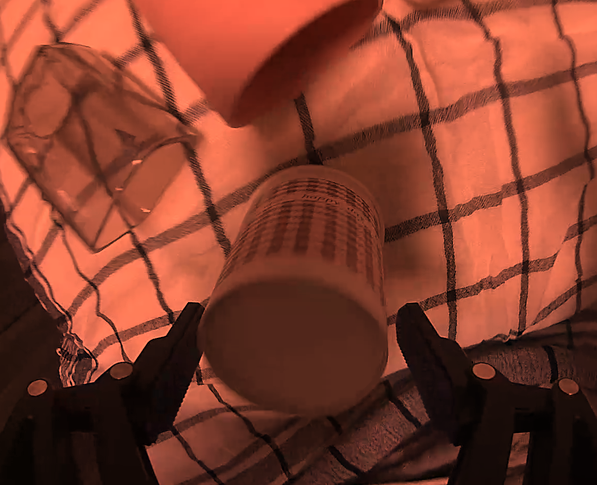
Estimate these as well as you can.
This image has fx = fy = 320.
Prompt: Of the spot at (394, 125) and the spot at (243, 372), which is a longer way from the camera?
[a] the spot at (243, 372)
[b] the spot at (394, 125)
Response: b

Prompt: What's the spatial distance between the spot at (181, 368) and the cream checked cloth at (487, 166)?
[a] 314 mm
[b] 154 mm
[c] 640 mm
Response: b

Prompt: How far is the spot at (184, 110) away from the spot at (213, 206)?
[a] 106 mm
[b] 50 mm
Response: b

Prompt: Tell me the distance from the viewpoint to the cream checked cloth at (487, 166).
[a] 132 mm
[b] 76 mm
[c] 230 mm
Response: a

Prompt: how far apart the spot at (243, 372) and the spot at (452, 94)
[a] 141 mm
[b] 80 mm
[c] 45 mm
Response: a

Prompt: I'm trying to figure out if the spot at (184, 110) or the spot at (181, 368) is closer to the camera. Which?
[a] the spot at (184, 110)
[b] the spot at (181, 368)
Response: b

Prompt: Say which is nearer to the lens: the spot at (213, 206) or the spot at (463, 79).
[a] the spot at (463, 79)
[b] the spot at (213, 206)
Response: a

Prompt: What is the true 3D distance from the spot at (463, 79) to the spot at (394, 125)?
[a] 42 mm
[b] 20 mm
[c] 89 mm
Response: a

